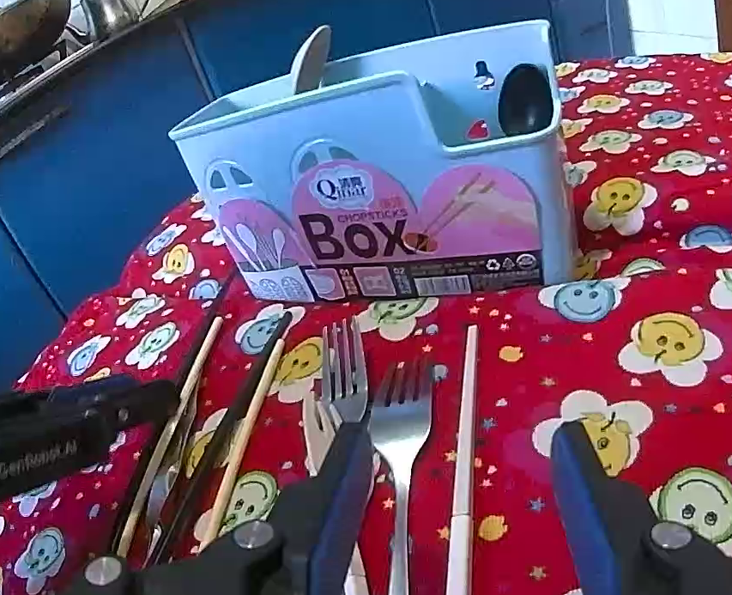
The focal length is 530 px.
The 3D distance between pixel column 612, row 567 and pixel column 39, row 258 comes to 82.9cm.
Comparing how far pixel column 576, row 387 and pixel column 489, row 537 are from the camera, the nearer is pixel column 489, row 537.
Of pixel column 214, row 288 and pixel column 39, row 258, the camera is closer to pixel column 214, row 288.
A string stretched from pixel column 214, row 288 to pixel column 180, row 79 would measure 52.2cm.
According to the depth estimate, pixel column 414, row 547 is 15.1cm from the camera.
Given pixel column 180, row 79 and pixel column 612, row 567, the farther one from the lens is pixel column 180, row 79.
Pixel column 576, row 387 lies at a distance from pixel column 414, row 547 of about 7.9cm.
